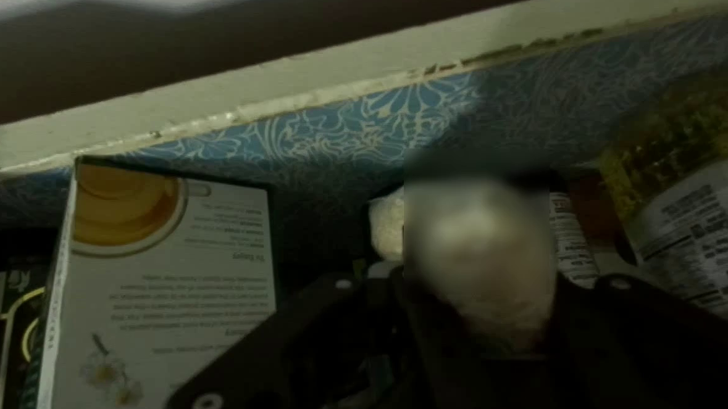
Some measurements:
If you measured straight from the spot at pixel 196,292 to the spot at pixel 138,184 with a ruler, what would you get? Measure in m. Round it. Use a full sentence. -> A straight line from the spot at pixel 196,292 to the spot at pixel 138,184 would be 0.05 metres long.
If you measured from the camera, would the tea box at 171,279 or the pale salt packet at 492,261 be closer? Use a full sentence. -> Of the tea box at 171,279 and the pale salt packet at 492,261, the camera is closer to the pale salt packet.
In terms of distance from the camera, does the spot at pixel 128,396 exceed the yellow-labelled bottle at 683,186? (Y/N) -> N.
